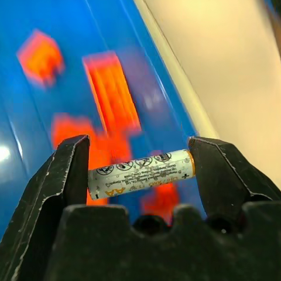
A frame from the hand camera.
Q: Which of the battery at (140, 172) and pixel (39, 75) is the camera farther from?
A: Pixel (39, 75), I'd say.
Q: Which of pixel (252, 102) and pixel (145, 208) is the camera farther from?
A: Pixel (252, 102), I'd say.
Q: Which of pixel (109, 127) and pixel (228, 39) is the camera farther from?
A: Pixel (228, 39), I'd say.
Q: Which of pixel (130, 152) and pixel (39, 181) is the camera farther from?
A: Pixel (130, 152), I'd say.
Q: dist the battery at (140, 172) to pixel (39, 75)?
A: I get 5.5 inches.
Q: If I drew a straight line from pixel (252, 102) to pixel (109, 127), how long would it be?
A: About 6.2 inches.
